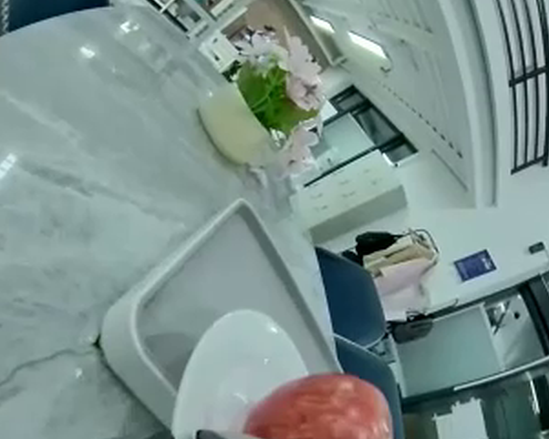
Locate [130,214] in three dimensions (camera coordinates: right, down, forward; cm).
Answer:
(-11.1, -0.9, 20.2)

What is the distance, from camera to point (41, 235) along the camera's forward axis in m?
0.12

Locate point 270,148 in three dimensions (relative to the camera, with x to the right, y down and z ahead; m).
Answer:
(-0.004, -0.118, 0.487)

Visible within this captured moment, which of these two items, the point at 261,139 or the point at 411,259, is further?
the point at 411,259

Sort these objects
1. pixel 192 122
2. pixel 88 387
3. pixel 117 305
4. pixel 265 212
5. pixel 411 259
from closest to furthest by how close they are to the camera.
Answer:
pixel 88 387 < pixel 117 305 < pixel 192 122 < pixel 265 212 < pixel 411 259

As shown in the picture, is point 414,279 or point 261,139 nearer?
point 261,139

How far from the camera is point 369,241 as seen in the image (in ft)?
11.94

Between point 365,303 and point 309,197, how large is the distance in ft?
12.77

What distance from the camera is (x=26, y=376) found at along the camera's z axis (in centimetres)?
7.6

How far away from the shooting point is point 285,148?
470 millimetres

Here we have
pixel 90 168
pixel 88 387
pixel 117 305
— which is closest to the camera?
pixel 88 387

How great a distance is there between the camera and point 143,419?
0.385ft

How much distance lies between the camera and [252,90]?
0.44 metres

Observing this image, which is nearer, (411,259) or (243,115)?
(243,115)

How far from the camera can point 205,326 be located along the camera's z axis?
194 millimetres

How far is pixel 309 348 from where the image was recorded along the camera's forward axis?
1.189 ft

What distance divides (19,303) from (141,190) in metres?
0.15

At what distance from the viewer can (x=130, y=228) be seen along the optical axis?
0.19m

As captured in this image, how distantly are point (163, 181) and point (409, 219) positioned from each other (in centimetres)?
440.9

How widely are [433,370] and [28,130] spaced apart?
4.04 m

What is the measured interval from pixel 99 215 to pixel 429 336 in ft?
13.32

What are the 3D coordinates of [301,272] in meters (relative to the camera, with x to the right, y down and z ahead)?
(0.055, 0.100, 0.547)

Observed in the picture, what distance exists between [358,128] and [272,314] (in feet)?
19.71
